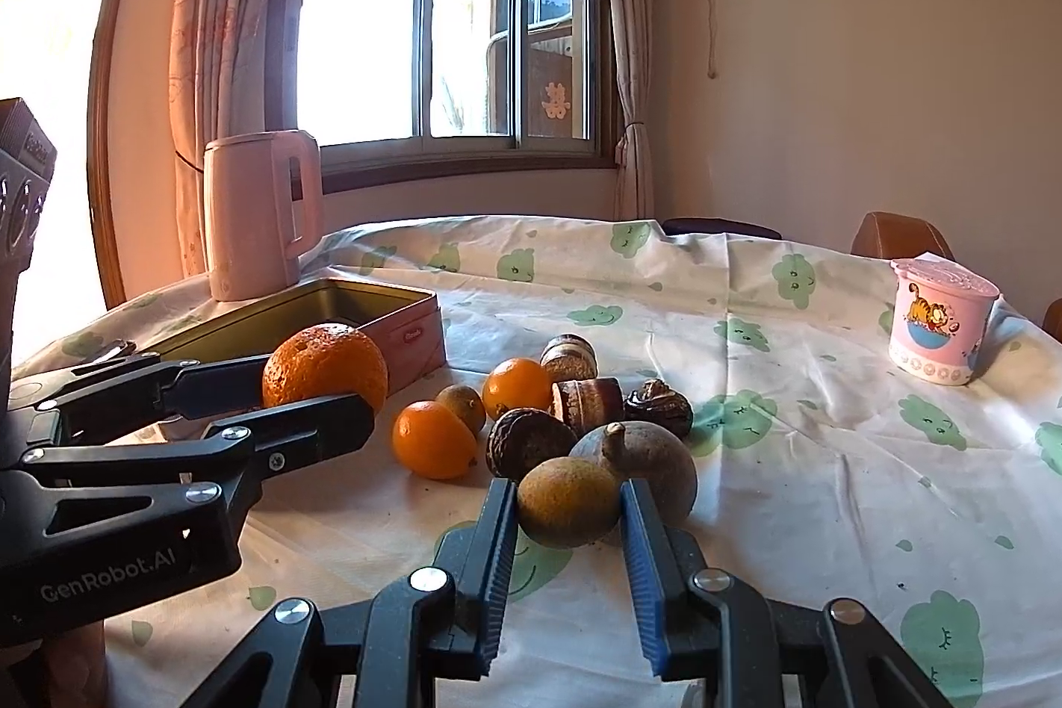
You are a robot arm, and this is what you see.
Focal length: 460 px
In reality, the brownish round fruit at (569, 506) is 1.0 inches wide.
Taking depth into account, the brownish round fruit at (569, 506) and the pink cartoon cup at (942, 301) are 12.9 inches apart.
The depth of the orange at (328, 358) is 5.1 inches.
